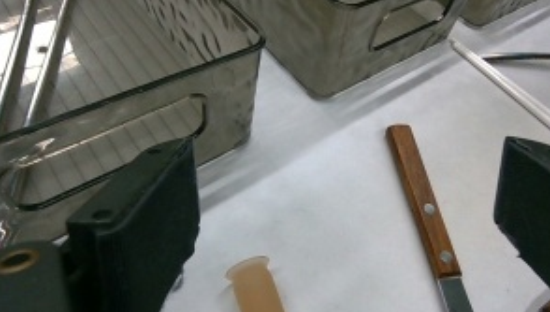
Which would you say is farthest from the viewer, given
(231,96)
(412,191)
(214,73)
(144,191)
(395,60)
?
(395,60)

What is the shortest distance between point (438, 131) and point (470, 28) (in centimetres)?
13.8

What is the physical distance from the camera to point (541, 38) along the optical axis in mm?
345

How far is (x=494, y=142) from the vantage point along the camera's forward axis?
0.870 ft

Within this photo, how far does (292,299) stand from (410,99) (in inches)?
6.44

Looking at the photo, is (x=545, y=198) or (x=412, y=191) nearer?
(x=545, y=198)

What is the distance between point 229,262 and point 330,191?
6.8cm

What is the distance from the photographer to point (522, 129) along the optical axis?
275mm

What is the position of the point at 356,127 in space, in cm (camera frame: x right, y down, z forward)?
(5.3, -1.8, 26.1)

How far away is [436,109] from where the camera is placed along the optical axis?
278 mm

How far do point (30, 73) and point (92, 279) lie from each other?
0.770ft

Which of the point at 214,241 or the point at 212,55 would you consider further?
the point at 212,55

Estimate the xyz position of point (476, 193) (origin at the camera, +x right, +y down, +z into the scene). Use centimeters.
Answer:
(12.3, 2.3, 23.9)

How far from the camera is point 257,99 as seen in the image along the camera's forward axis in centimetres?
26.7

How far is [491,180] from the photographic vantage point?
0.246m

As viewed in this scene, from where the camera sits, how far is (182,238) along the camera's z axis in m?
0.091

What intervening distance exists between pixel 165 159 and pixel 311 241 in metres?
0.139

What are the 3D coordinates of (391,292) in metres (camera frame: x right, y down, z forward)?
(0.058, 0.068, 0.201)

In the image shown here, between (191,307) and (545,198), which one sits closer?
(545,198)

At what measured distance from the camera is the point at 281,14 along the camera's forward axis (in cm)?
25.7

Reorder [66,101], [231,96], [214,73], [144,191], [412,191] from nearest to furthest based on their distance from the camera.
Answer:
[144,191] → [214,73] → [231,96] → [412,191] → [66,101]

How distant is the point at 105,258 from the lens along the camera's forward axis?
0.217ft

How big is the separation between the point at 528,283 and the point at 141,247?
8.48 inches
